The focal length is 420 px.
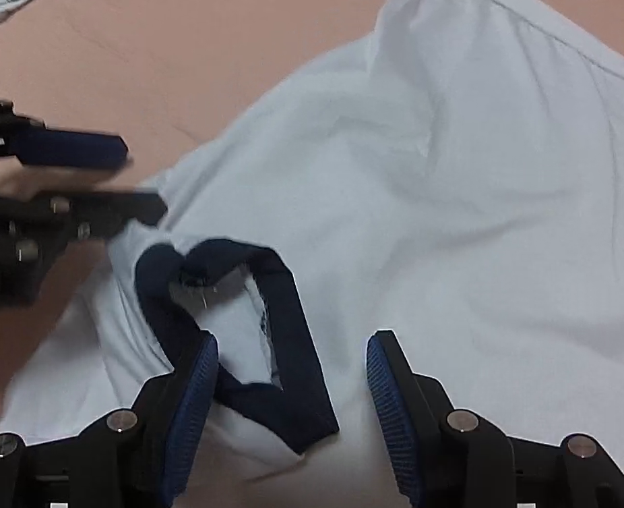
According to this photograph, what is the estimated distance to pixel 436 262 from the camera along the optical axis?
0.175m

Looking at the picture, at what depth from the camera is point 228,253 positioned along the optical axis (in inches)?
5.92

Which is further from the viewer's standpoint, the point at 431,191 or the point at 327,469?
the point at 431,191

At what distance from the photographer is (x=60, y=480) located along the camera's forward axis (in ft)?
0.201

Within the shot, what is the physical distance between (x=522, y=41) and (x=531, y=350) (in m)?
0.220

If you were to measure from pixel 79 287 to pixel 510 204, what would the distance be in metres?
0.205

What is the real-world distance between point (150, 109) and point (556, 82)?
0.259 metres

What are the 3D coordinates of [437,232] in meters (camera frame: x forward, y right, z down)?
(0.181, 0.056, -0.009)

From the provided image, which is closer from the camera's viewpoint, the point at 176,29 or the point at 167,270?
the point at 167,270

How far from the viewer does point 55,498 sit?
0.201 ft

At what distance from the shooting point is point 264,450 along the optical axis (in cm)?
13.2

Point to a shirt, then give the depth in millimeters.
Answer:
(534, 236), 181 millimeters

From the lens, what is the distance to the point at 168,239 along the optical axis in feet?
0.526

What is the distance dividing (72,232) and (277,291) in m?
0.076

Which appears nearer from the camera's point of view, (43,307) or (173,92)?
(43,307)

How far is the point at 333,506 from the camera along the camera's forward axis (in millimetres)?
130

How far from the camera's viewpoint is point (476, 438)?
7.2 centimetres

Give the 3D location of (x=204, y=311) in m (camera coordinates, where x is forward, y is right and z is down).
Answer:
(0.150, -0.040, 0.022)
